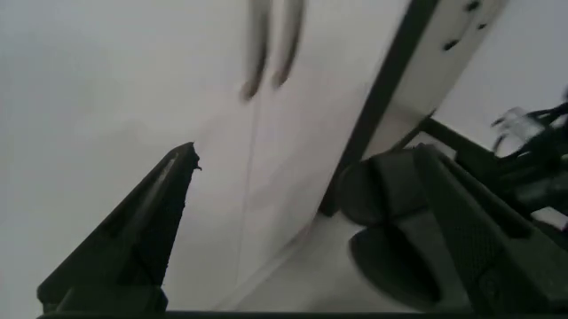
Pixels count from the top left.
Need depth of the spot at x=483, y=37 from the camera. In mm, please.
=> 885 mm from the camera.
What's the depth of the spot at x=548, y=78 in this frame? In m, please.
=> Around 0.849 m.
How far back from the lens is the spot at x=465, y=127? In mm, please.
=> The camera is 1075 mm from the spot at x=465, y=127.
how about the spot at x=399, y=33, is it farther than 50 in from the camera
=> no
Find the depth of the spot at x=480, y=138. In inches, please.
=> 41.6 in, roughly.
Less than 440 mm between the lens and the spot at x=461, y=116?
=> no
